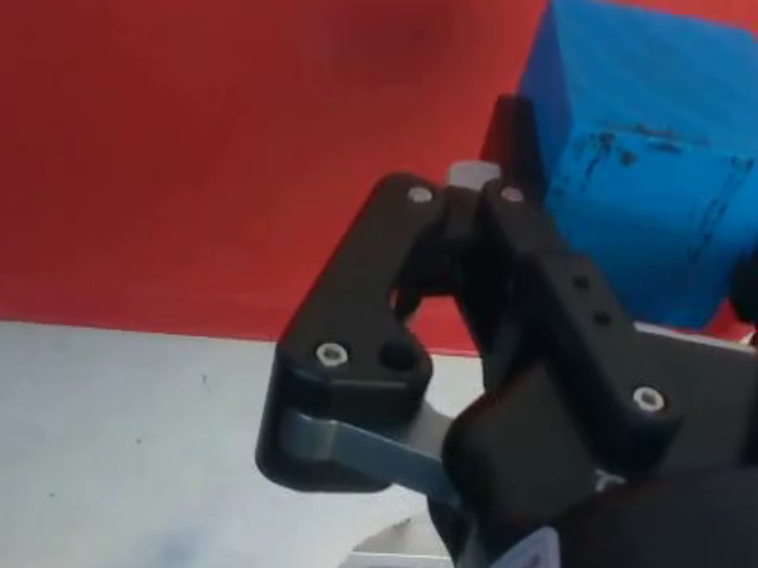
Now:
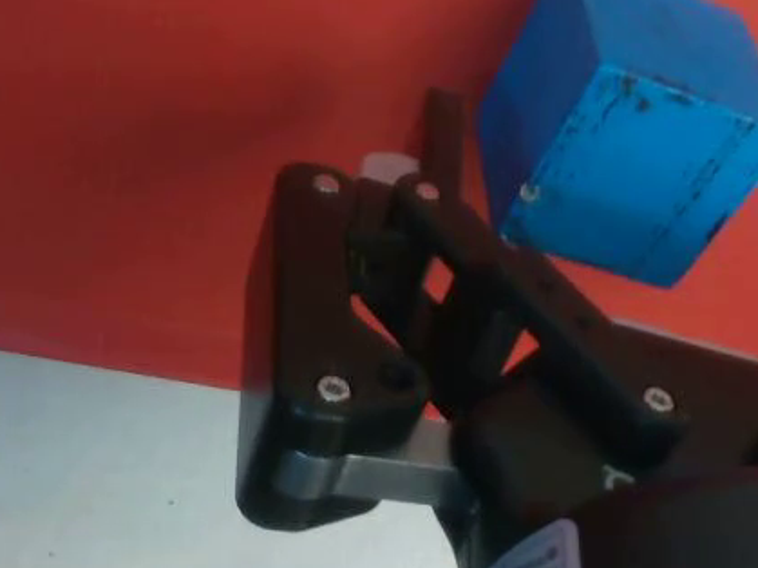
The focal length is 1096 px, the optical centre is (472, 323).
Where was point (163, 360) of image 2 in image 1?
[91, 315]
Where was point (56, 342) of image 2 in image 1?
[3, 308]
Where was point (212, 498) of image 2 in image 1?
[170, 434]
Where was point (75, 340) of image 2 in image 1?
[17, 305]
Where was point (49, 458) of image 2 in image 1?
[28, 411]
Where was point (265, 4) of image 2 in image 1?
[102, 13]
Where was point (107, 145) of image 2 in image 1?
[8, 141]
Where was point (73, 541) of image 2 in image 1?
[64, 483]
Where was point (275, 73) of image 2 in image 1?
[125, 67]
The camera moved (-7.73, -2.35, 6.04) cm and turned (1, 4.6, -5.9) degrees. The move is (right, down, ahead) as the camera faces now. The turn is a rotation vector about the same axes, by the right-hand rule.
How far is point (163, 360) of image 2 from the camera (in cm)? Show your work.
In image 1: (91, 315)
Lens distortion: small
Corrected for the turn = (91, 315) rotated by (-1, -4.6, 5.9) degrees = (-8, 289)
Shift in x = -8 - 163 = -171 px
Pixels from centre = -8 - 472 = -480 px
Depth = (focal length * move right - pixels from centre * move ahead) / shift = (1096 * (-7.73) - (-480) * 6.04) / (-171) = (-8472.08 - (-2899.2)) / (-171) = -5572.88 / (-171) = 32.6 cm
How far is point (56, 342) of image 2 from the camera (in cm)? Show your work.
In image 1: (3, 308)
Lens distortion: small
Corrected for the turn = (3, 308) rotated by (-1, -4.6, 5.9) degrees = (-101, 272)
Shift in x = -101 - 56 = -157 px
Pixels from centre = -101 - 472 = -573 px
Depth = (focal length * move right - pixels from centre * move ahead) / shift = (1096 * (-7.73) - (-573) * 6.04) / (-157) = (-8472.08 - (-3460.92)) / (-157) = -5011.16 / (-157) = 31.9 cm
